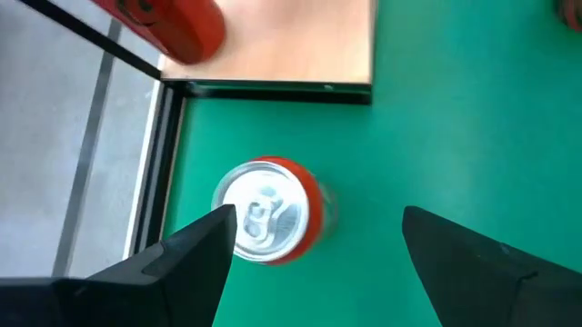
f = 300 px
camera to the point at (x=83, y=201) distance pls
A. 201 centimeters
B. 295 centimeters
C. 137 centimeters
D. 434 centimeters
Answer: C. 137 centimeters
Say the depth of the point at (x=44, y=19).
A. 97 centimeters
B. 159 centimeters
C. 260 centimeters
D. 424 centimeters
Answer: B. 159 centimeters
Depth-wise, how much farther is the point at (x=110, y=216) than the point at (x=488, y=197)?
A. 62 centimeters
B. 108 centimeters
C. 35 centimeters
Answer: B. 108 centimeters
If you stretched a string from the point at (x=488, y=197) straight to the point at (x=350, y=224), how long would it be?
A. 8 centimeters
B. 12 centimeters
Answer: B. 12 centimeters
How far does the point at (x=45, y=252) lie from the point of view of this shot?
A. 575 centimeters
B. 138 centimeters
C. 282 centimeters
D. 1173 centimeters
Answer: B. 138 centimeters
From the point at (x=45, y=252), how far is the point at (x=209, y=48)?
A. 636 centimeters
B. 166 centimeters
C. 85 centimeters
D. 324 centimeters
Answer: B. 166 centimeters
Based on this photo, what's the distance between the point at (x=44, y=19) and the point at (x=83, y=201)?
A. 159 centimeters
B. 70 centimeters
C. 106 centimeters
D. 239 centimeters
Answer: C. 106 centimeters
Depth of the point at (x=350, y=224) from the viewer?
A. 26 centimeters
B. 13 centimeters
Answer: A. 26 centimeters
